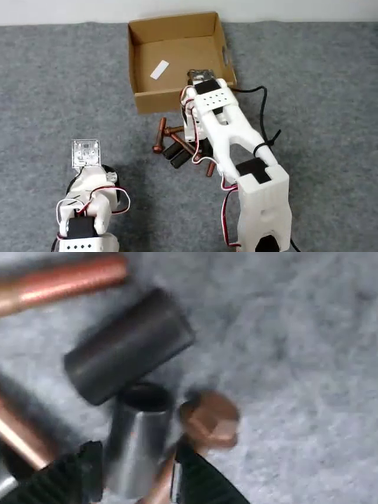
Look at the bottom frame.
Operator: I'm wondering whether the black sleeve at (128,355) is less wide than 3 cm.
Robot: yes
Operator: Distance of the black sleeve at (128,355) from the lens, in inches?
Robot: 4.2
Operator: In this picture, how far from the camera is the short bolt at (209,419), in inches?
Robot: 4.6
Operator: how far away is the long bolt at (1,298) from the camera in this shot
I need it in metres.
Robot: 0.105
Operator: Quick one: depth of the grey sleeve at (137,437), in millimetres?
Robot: 119
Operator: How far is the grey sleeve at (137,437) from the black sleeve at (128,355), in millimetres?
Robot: 27
